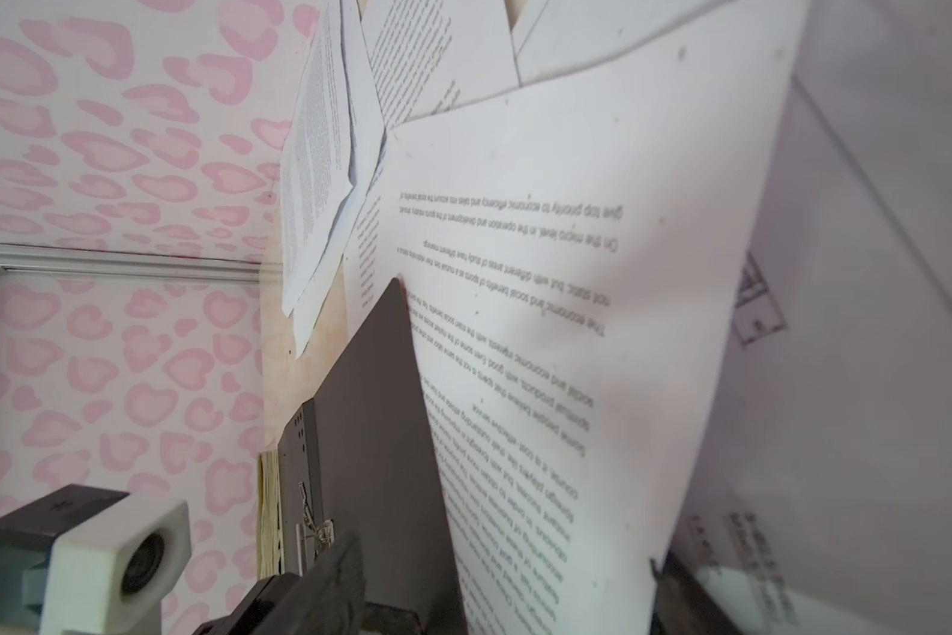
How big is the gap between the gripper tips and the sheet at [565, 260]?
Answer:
72 mm.
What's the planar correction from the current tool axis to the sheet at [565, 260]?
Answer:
22 mm right, then 50 mm up.
